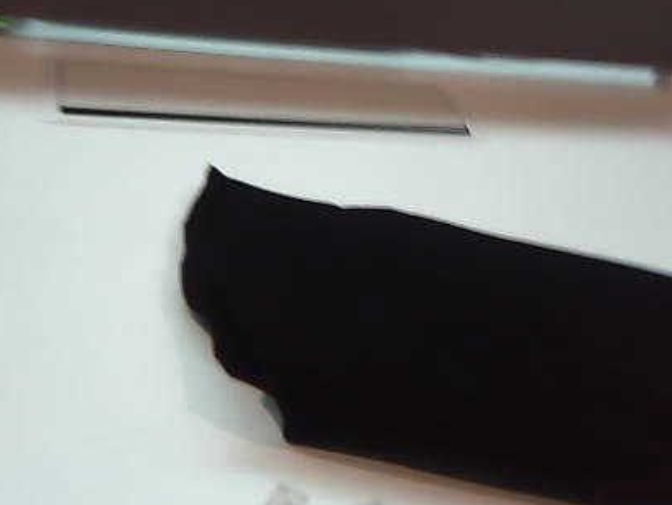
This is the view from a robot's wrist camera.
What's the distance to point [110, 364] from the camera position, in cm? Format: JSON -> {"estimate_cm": 39.5}
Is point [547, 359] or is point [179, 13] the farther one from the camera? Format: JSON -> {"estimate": "point [179, 13]"}
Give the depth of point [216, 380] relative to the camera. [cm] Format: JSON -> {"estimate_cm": 40.4}
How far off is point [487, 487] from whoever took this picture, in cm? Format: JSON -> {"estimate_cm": 39.3}
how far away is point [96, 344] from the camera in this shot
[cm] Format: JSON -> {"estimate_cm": 40.5}
